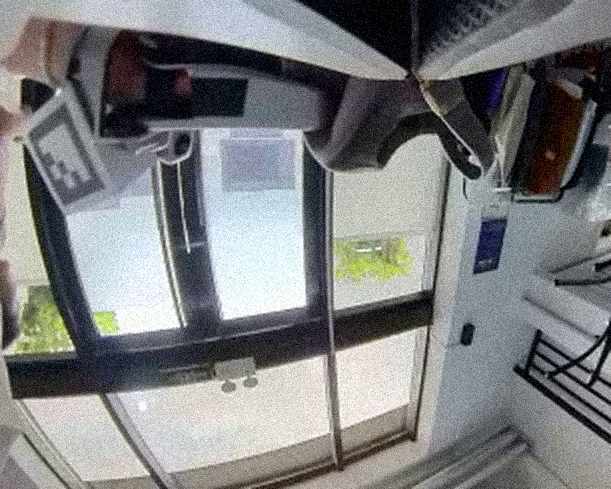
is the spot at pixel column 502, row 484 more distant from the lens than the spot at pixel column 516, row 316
yes
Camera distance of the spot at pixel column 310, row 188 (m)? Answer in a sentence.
The depth of the spot at pixel column 310, row 188 is 1.9 m.
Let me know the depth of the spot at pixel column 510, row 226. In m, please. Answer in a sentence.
The spot at pixel column 510, row 226 has a depth from the camera of 2.0 m.
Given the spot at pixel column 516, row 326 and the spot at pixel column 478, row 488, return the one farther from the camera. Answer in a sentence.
Of the pair the spot at pixel column 516, row 326 and the spot at pixel column 478, row 488, the one farther out is the spot at pixel column 478, row 488.
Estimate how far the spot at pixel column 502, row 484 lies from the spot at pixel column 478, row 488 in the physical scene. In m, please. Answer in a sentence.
A string stretched from the spot at pixel column 478, row 488 to the spot at pixel column 502, row 484 would measure 0.3 m.
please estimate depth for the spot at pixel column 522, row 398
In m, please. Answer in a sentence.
The range from the camera to the spot at pixel column 522, row 398 is 2.7 m.
